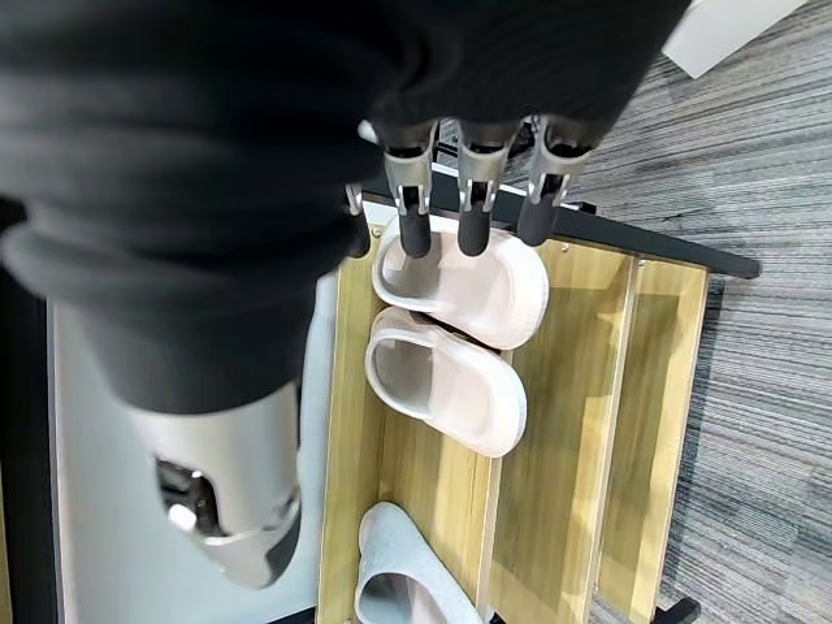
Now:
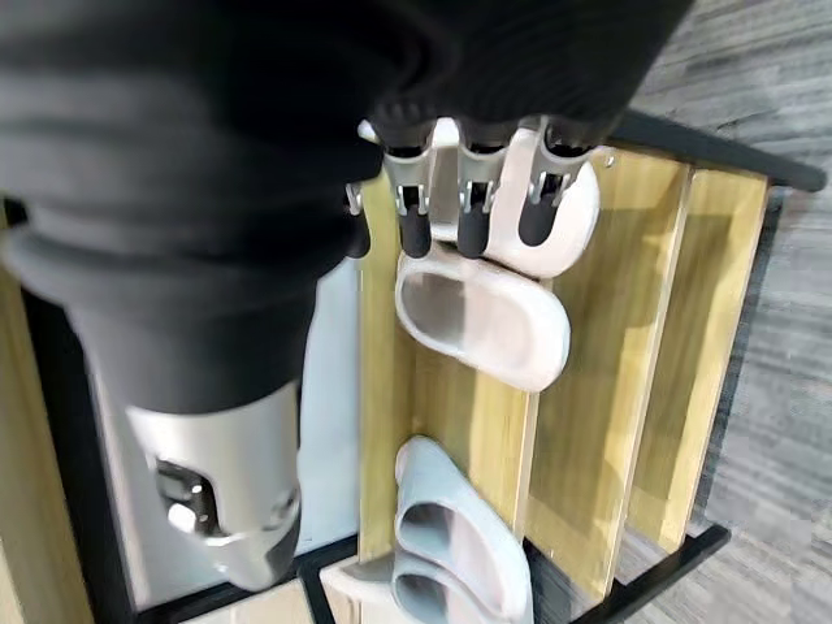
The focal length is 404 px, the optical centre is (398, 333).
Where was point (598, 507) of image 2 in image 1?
[566, 579]
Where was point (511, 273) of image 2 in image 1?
[474, 344]
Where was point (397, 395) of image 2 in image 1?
[366, 458]
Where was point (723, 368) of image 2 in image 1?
[681, 435]
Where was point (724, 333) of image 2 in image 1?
[680, 401]
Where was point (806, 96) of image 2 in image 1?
[740, 194]
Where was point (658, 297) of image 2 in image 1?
[613, 369]
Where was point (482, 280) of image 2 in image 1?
[448, 348]
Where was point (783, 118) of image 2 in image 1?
[720, 214]
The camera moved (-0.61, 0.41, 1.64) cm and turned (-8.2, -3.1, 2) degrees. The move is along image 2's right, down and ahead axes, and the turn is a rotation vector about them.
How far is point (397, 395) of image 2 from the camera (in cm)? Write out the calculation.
Match in image 1: (366, 458)
Lens distortion: small
With the camera's turn undone = (366, 458) rotated by (8.2, 3.1, -2) degrees = (392, 397)
Disparity in x = 392 - 397 = -5 px, too small to triangulate
Depth ≈ 49.7 cm
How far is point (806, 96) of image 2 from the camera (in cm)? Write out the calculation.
Match in image 1: (740, 194)
Lens distortion: too large to triangulate
Depth ≈ 46.2 cm
